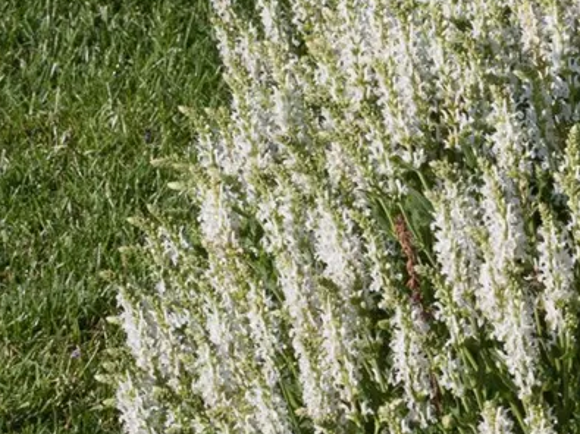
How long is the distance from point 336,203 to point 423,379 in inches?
17.5

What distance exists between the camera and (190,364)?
3.38 meters

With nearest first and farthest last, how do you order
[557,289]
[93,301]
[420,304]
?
[557,289] → [420,304] → [93,301]

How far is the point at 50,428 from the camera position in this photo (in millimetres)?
4115

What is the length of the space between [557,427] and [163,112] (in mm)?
2269

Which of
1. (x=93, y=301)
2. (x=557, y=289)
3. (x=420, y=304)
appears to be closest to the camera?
(x=557, y=289)

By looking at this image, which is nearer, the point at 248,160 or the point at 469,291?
the point at 469,291

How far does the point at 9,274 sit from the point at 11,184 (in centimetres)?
44

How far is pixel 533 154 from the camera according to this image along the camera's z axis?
11.4ft

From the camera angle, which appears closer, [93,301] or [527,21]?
[527,21]

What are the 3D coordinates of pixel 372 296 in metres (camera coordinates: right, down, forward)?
(0.16, 0.16, 3.49)

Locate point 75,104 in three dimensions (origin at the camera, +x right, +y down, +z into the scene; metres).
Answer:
(-0.64, -0.34, 5.30)

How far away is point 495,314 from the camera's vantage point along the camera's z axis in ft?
9.72

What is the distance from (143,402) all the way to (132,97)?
2062mm

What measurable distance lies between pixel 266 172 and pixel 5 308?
1056mm

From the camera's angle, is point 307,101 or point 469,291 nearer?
point 469,291

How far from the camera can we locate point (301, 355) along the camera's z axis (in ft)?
10.2

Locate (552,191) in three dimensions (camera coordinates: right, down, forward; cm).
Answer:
(55, -5, 363)

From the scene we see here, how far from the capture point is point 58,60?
5515mm

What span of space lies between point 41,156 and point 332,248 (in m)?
1.97

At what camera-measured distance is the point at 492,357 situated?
322 cm

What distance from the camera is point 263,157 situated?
3.88m

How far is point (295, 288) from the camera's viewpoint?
3.25m
